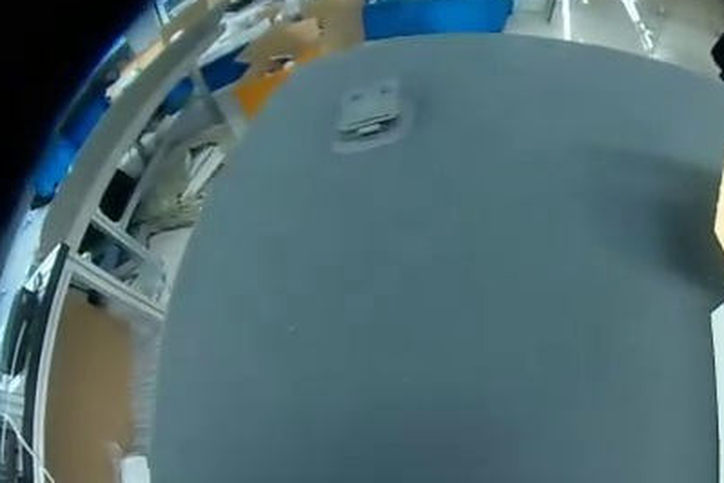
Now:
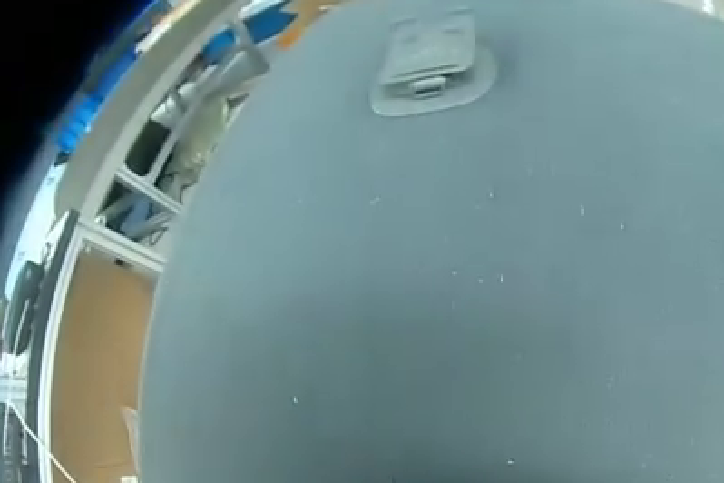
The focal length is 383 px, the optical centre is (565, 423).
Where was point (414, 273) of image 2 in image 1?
[365, 246]
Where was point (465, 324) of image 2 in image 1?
[396, 271]
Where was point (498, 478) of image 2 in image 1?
[417, 361]
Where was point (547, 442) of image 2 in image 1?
[448, 334]
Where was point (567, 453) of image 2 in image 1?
[462, 340]
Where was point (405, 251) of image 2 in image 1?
[359, 235]
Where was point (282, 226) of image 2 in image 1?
[276, 227]
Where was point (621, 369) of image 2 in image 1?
[496, 287]
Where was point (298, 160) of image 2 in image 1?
[284, 185]
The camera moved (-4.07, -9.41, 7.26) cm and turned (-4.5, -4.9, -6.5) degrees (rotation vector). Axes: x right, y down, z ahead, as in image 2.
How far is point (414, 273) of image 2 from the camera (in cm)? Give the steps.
Same point in image 1: (365, 246)
Lens distortion: too large to triangulate
Estimated depth ~ 16.2 cm
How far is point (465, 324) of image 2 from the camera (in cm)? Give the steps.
Same point in image 1: (396, 271)
Lens distortion: too large to triangulate
Estimated depth ~ 16.5 cm
